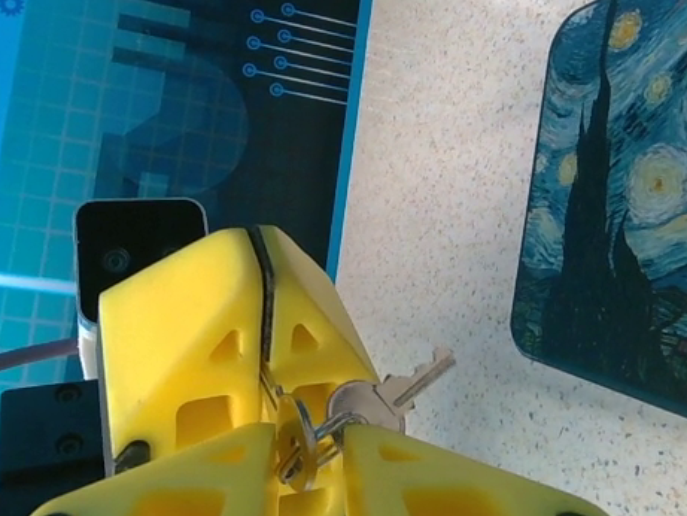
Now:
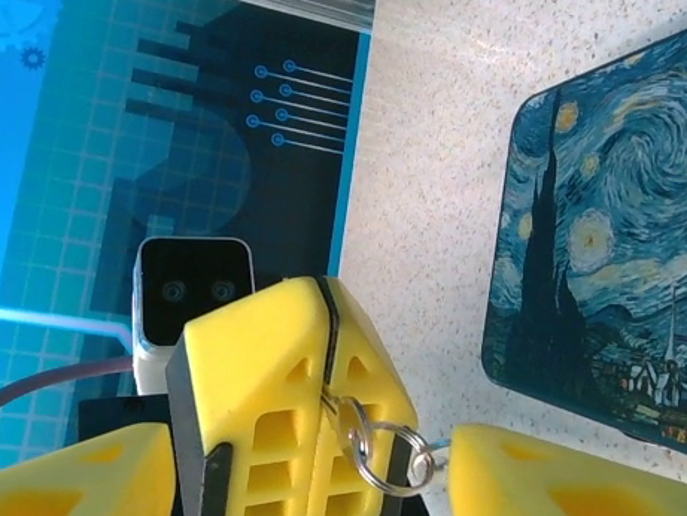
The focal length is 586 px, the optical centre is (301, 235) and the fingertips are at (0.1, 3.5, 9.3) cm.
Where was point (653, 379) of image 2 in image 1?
out of view
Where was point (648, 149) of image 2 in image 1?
out of view
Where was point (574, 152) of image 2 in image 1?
[635, 74]
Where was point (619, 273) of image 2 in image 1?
out of view
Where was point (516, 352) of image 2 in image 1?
[556, 322]
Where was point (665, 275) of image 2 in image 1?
out of view
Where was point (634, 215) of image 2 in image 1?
out of view
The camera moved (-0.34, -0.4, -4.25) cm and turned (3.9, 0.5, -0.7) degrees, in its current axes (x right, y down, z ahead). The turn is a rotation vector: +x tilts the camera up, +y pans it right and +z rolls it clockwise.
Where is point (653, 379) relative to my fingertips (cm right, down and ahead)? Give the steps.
Same point in image 1: out of view, so can't triangulate
Depth: about 17.3 cm
Right of the camera = (x - centre x) * depth / focal length = (653 - 301) * 17.3 / 586 = 10.4 cm
Down from the camera = (y - centre y) * depth / focal length = (379 - 235) * 17.3 / 586 = 4.3 cm
From the fingertips = (right, down, depth) - fingertips = (10.4, 4.3, 17.3) - (0.1, 3.5, 9.3) = (10.3, 0.8, 8.0) cm
Between the fingers? no
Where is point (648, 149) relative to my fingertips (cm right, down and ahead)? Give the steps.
Same point in image 1: out of view, so can't triangulate
Depth: about 19.0 cm
Right of the camera = (x - centre x) * depth / focal length = (648 - 301) * 19.0 / 586 = 11.3 cm
Down from the camera = (y - centre y) * depth / focal length = (149 - 235) * 19.0 / 586 = -2.8 cm
From the fingertips = (right, down, depth) - fingertips = (11.3, -2.8, 19.0) - (0.1, 3.5, 9.3) = (11.2, -6.3, 9.7) cm
Between the fingers? no
